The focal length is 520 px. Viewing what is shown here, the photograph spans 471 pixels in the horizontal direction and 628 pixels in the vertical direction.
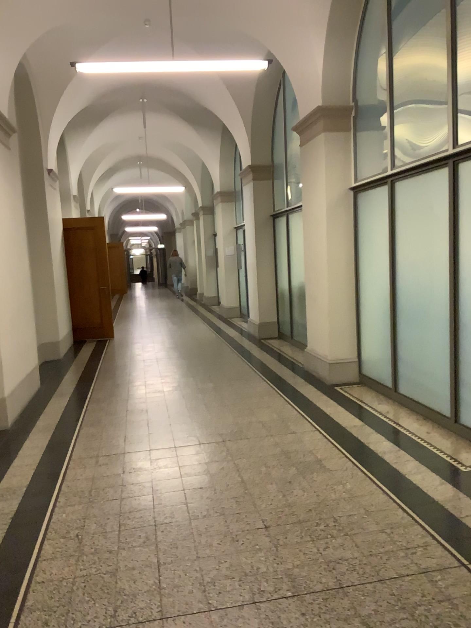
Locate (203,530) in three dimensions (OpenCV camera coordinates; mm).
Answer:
(-181, 1202, 2889)

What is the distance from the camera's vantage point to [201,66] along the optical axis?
407 centimetres

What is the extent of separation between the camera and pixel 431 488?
3230 millimetres

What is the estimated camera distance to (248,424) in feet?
15.1

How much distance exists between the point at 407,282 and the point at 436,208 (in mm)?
799

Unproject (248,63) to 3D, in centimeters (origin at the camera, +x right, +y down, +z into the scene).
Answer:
(9, -199, 418)

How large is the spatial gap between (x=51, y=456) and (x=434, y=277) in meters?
3.41

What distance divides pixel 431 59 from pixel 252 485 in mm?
3447

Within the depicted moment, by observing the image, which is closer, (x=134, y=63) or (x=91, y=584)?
(x=91, y=584)

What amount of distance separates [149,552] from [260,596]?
673mm

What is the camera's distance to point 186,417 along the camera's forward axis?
4.84 meters

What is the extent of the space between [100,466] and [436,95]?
377cm

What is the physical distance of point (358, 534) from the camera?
2.77 m

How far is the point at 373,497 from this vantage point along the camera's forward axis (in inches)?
124

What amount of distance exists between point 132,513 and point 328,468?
136cm

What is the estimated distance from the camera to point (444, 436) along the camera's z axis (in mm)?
4023

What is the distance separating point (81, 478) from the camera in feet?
11.9

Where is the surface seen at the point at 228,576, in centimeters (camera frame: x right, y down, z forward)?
(-4, 125, 247)

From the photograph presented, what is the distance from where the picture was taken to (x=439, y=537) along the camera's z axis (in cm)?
269
